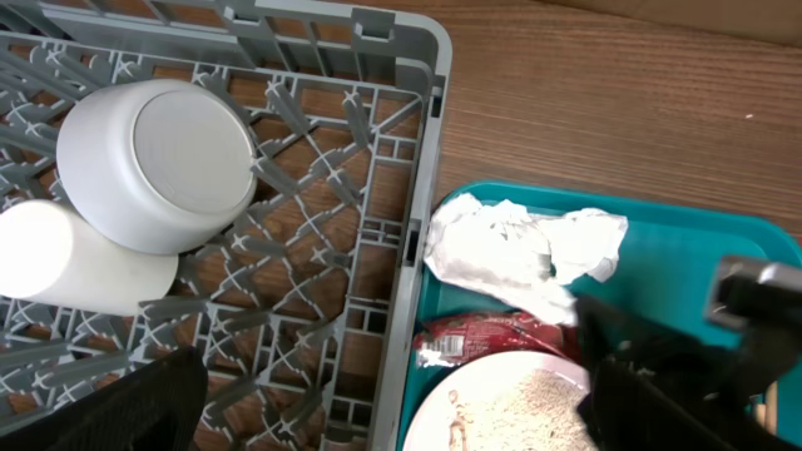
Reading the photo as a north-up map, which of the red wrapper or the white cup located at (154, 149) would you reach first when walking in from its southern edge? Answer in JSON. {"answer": "the red wrapper"}
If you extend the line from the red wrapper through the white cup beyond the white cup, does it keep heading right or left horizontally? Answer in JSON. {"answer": "left"}
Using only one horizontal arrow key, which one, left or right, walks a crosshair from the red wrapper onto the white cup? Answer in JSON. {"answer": "left"}
